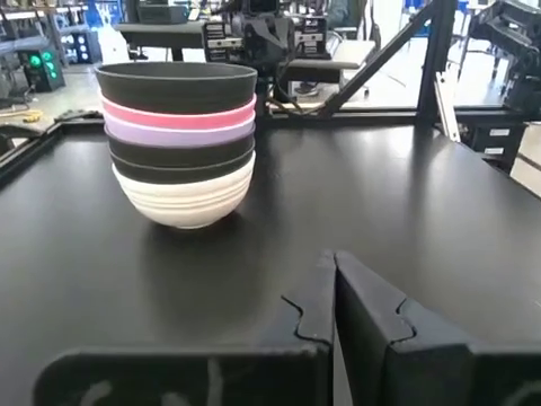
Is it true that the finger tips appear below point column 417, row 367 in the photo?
no
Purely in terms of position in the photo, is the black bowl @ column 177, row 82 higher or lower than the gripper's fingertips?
higher
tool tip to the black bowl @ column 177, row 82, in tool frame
left: 11.2cm, then up: 4.9cm, then forward: 21.7cm
